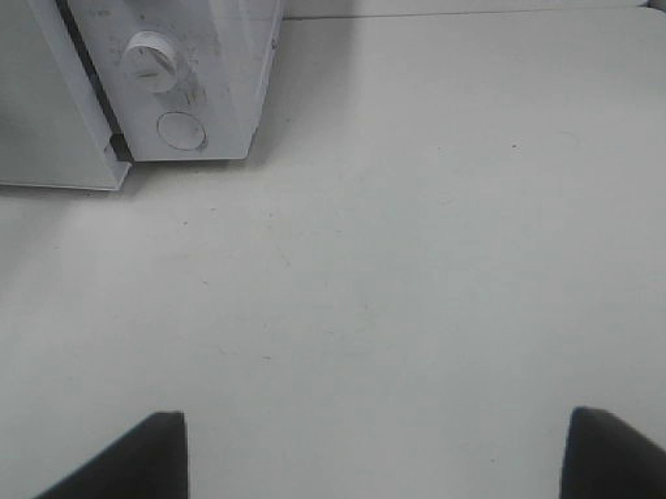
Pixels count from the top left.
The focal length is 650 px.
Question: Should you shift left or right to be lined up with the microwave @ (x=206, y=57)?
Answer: Left.

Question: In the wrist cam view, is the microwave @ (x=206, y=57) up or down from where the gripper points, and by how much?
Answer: Up 0.059 m.

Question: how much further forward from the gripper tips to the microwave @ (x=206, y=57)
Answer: ~0.378 m.

